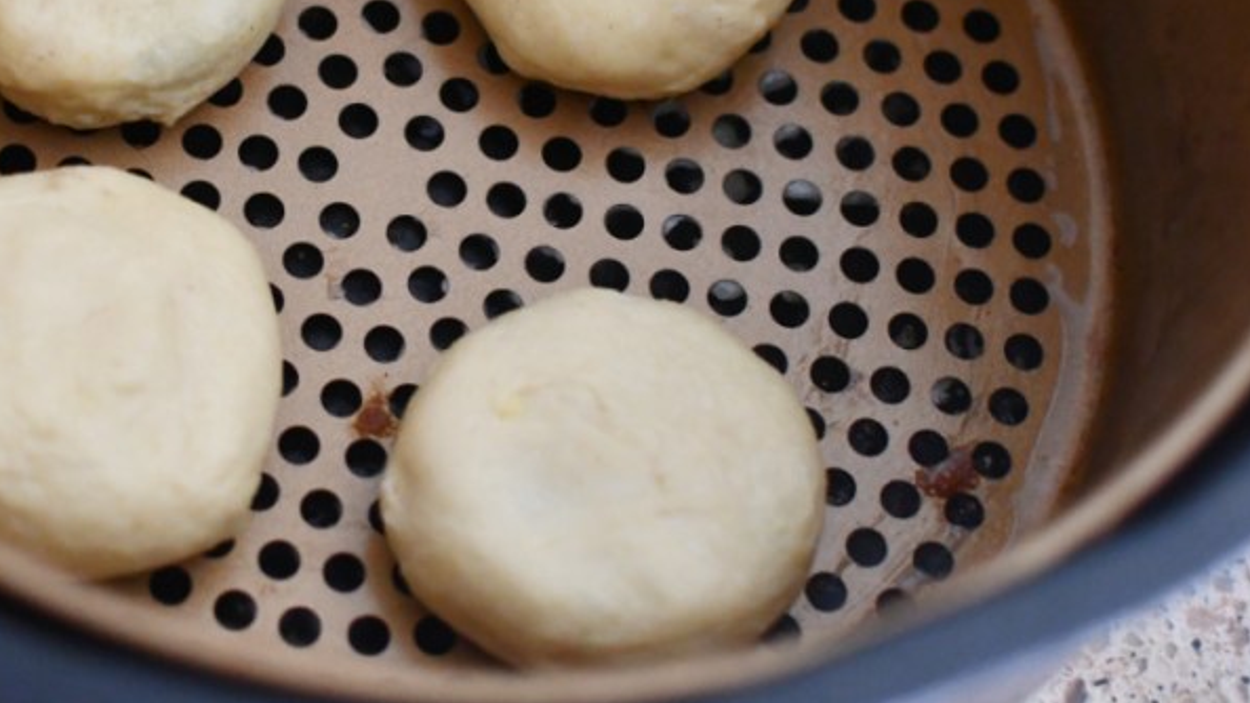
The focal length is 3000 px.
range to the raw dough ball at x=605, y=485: 39 centimetres
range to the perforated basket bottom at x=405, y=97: 44 centimetres
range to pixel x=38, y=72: 41 centimetres
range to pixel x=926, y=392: 42 centimetres
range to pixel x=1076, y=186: 44 centimetres
